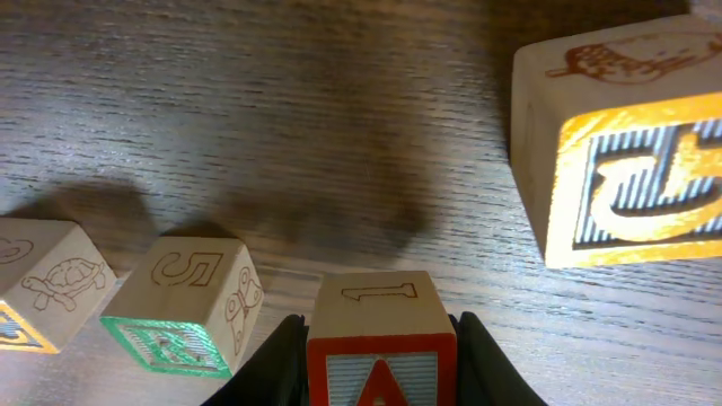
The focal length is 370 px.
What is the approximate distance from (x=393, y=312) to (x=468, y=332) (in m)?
0.016

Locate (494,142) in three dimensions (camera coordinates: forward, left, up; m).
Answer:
(0.084, -0.031, 0.014)

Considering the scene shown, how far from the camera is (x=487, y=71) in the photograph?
0.074m

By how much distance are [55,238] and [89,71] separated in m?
0.059

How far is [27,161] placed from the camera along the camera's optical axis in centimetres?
10.4

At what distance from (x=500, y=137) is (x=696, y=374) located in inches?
5.09

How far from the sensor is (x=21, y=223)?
0.385ft

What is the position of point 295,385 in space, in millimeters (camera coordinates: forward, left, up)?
(75, 13, -38)

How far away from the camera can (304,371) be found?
81 millimetres

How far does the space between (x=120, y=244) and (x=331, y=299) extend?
8.3 cm

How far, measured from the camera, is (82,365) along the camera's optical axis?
0.192 meters

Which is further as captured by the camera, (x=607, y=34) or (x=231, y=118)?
(x=231, y=118)

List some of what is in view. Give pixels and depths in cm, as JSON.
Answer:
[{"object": "cube", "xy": [381, 327], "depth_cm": 7.4}]

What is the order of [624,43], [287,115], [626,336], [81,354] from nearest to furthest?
[624,43] < [287,115] < [626,336] < [81,354]

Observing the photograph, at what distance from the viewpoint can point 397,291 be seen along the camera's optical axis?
3.48 inches

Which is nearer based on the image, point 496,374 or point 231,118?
point 496,374

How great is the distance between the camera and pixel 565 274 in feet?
0.354

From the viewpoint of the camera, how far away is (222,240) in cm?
11.4
